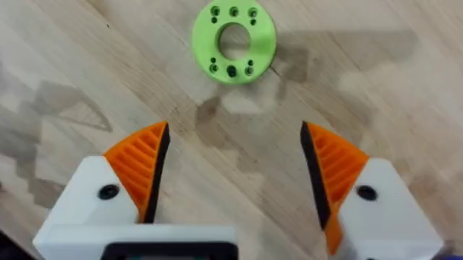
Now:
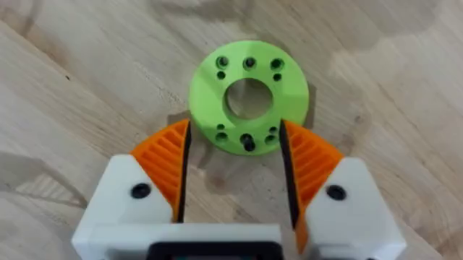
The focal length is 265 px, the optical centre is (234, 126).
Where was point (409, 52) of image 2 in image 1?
[350, 10]
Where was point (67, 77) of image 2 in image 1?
[107, 25]
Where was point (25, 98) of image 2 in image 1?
[75, 41]
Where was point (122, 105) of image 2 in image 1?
[144, 47]
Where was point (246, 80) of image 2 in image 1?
[234, 28]
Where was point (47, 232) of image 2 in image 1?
[78, 152]
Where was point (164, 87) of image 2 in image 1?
[175, 34]
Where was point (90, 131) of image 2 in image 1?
[119, 67]
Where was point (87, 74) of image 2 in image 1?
[122, 23]
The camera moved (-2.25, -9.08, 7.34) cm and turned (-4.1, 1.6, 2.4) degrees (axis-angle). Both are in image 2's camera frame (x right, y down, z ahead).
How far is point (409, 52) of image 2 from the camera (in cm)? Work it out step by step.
Same point in image 1: (350, 10)
Lens distortion: small
With the camera's turn undone = (350, 10) rotated by (4.1, -1.6, -2.4) degrees = (340, -17)
Parallax in x = 340 - 409 = -69 px
Pixels from centre = 340 - 234 = 106 px
Depth = (focal length × move right - pixels from centre × move ahead) / parallax = (265 × (-2.25) - 106 × 7.34) / (-69) = (-596.25 - 778.04) / (-69) = -1374.29 / (-69) = 19.9 cm
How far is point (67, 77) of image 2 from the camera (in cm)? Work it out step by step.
Same point in image 1: (107, 25)
Lens distortion: small
With the camera's turn undone = (107, 25) rotated by (4.1, -1.6, -2.4) degrees = (89, 7)
Parallax in y = 7 - 77 = -70 px
Pixels from centre = 7 - 126 = -119 px
Depth = (focal length × move down - pixels from centre × move ahead) / parallax = (265 × (-9.08) - (-119) × 7.34) / (-70) = (-2406.2 - (-873.46)) / (-70) = -1532.74 / (-70) = 21.9 cm
